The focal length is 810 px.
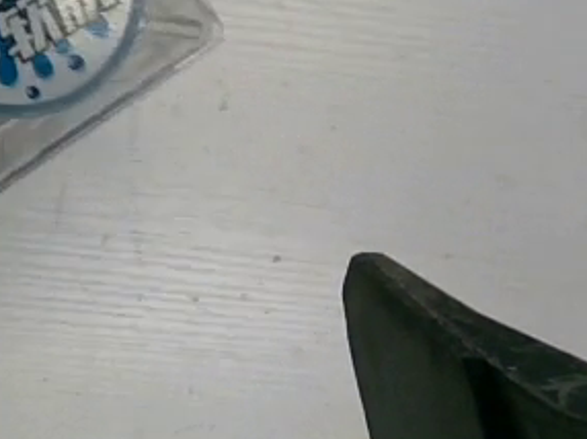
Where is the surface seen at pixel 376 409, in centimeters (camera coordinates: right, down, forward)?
(1.3, 3.0, 13.5)

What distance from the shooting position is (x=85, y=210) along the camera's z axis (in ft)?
0.918

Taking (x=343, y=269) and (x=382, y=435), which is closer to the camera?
(x=382, y=435)

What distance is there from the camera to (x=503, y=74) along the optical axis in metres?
0.324

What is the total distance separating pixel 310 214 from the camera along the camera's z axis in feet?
1.020

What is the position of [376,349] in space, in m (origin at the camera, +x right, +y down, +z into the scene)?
(0.013, 0.021, 0.135)

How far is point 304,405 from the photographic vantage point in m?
0.333

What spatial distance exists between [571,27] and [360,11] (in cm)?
8.8

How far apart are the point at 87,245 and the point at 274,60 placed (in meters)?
0.094

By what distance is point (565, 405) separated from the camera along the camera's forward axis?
0.083m

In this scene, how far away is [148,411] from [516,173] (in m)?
0.172

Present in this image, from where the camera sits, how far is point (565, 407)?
82mm

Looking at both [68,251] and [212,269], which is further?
[212,269]

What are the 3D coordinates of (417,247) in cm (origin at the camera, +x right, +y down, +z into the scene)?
(4.7, 1.1, 33.1)

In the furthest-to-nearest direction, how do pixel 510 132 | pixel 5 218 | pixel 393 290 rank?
pixel 510 132
pixel 5 218
pixel 393 290

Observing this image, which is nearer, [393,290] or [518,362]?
[518,362]

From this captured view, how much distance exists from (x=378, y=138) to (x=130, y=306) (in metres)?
0.112

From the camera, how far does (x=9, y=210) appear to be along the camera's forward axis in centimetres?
27.0

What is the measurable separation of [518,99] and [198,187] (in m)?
0.131

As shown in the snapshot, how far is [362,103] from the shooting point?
30.7 centimetres

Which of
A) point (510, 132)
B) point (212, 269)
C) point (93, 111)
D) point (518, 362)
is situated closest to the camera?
point (518, 362)

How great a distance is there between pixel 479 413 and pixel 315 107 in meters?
0.216

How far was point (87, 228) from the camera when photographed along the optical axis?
28.2cm
